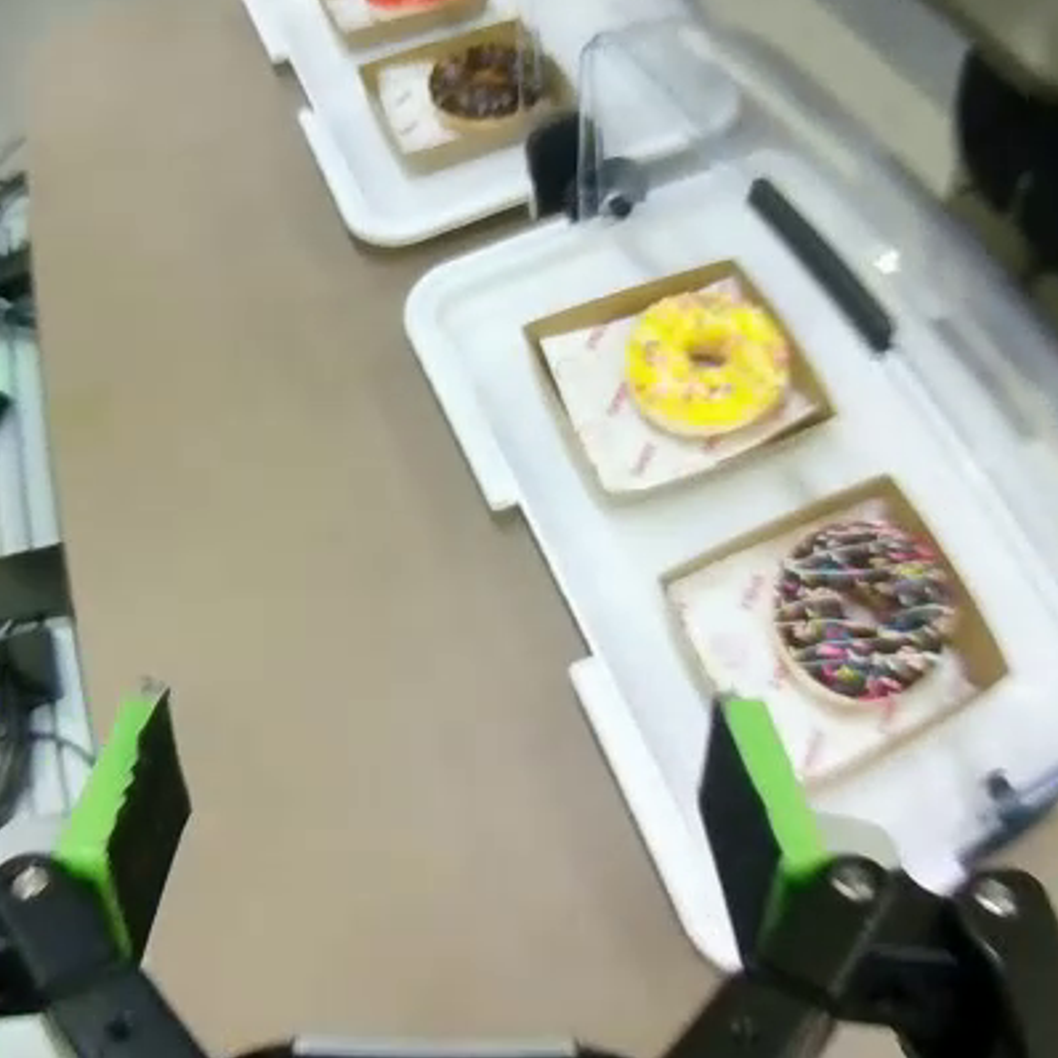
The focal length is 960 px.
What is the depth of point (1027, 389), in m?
0.32
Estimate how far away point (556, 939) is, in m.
0.41
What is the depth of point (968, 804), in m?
0.37
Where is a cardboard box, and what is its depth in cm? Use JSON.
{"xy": [623, 304], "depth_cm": 56.9}
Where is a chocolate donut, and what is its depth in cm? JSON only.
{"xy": [865, 618], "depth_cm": 41.8}
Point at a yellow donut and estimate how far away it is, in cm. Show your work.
Location: (705, 357)
Edge pixels: (628, 365), (788, 365)
Size in pixels = 788 - 628 = 160 px
Real size ≈ 9.2 cm
Distance from the camera = focal length · real size / size in pixels = 960 · 9.2 / 160 = 55.2 cm
